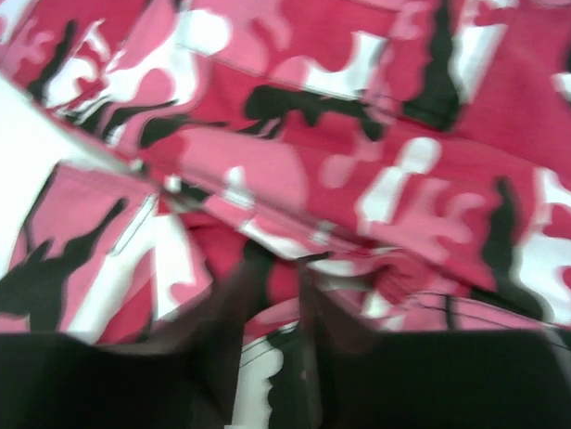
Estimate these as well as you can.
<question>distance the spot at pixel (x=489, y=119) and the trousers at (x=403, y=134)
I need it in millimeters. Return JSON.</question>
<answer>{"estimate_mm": 50}</answer>
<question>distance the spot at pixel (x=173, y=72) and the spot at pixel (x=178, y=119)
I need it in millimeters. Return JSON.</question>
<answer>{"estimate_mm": 48}</answer>
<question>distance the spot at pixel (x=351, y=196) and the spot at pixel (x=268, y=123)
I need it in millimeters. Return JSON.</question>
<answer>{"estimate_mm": 81}</answer>
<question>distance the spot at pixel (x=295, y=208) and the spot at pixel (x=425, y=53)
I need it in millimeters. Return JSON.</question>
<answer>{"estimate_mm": 133}</answer>
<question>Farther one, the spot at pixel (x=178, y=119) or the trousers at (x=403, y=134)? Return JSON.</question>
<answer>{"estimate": "spot at pixel (x=178, y=119)"}</answer>
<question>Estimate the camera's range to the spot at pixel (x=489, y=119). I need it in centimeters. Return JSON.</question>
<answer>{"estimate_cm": 21.4}</answer>
